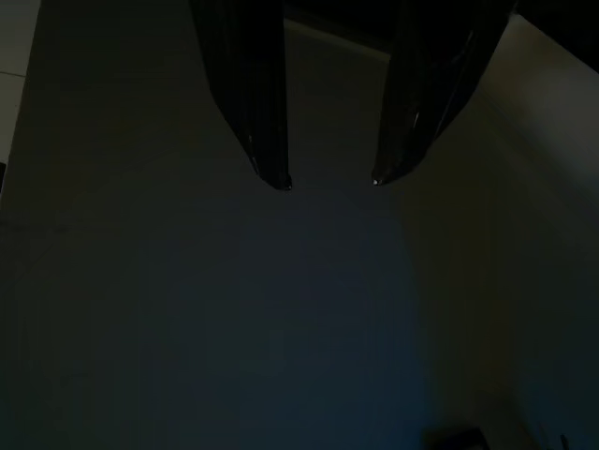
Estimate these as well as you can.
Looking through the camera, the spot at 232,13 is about 6.4 centimeters away.
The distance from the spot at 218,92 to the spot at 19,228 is 27.2 centimeters.
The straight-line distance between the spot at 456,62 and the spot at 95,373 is 26.1 centimeters.
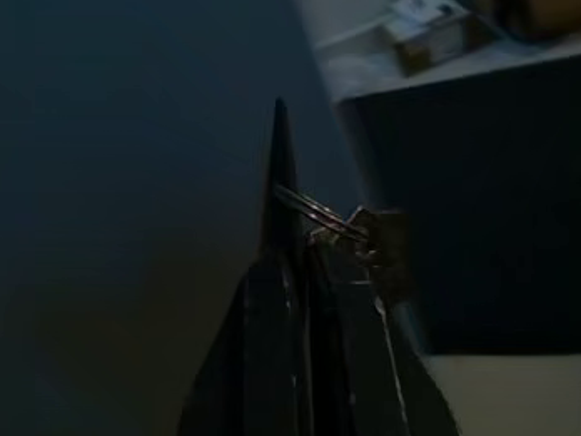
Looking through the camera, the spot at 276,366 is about 7.6 centimeters away.
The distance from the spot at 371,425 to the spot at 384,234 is 5.2 centimeters.
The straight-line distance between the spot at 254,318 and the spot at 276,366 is 0.9 centimeters.
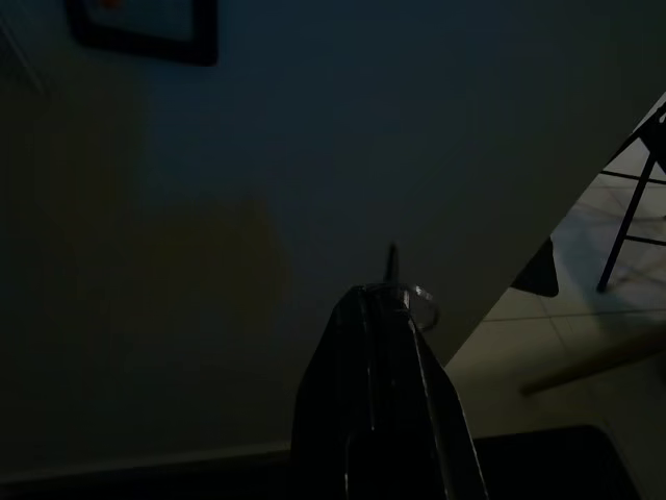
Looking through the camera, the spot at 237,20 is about 20.8 centimeters away.
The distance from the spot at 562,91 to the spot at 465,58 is 8.5 centimeters.
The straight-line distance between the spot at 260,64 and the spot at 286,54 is 1.5 centimeters.
